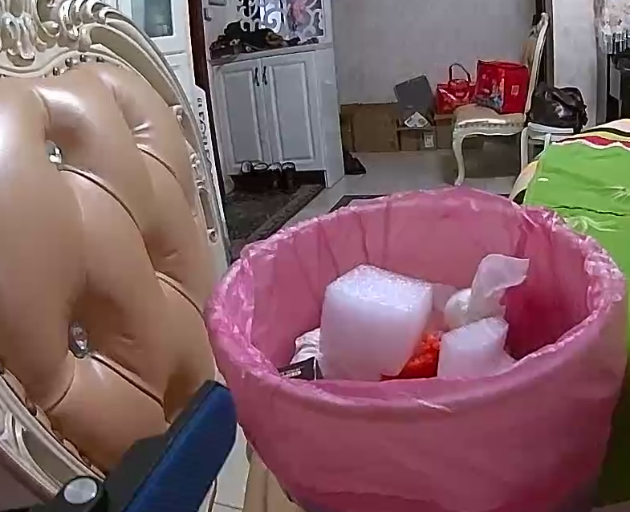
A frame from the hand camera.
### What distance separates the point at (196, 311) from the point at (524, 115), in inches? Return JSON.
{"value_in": 106.9}

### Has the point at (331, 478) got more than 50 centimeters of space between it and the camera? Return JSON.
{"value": false}

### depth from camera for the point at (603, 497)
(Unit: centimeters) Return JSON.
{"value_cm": 24.6}

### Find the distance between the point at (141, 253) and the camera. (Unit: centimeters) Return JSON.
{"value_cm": 39.1}

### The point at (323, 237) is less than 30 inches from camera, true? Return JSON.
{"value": true}

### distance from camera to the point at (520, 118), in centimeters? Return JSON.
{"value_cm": 266.5}

